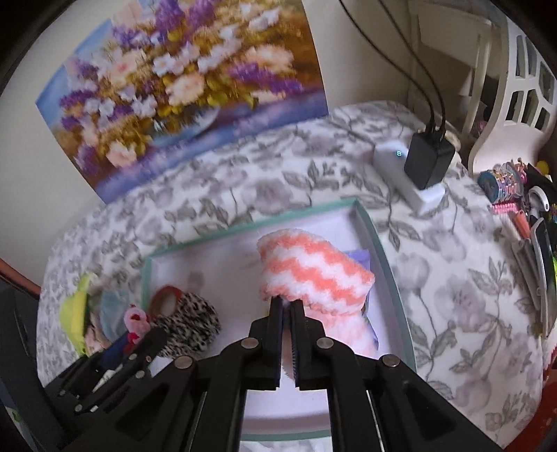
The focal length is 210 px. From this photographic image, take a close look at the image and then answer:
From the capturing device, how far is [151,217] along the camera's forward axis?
345 mm

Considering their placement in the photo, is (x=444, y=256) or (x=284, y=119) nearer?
(x=444, y=256)

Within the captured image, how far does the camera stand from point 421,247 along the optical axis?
217 millimetres

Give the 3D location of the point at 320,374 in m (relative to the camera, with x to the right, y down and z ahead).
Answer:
(0.014, 0.047, 0.067)

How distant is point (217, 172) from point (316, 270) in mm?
296

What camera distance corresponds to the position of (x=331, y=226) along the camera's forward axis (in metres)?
0.252

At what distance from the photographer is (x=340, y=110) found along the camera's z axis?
375 mm

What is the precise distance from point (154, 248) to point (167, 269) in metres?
0.062

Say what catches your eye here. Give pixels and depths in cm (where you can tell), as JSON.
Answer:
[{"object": "fluffy orange-and-white zigzag-striped sock", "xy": [313, 271], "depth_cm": 13.0}, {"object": "purple packet", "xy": [360, 257]}]

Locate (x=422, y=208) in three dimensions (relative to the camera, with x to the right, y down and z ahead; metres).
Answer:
(0.177, -0.046, 0.226)

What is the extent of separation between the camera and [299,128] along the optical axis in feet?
1.192

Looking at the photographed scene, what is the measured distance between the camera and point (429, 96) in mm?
354

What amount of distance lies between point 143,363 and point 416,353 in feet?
0.802

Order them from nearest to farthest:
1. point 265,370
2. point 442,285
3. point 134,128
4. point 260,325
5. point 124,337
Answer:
point 265,370 → point 260,325 → point 124,337 → point 442,285 → point 134,128

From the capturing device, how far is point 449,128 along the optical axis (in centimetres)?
29.4

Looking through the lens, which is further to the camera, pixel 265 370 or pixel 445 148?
pixel 445 148

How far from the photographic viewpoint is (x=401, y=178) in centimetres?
24.0

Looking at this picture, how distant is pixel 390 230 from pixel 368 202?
0.160 ft
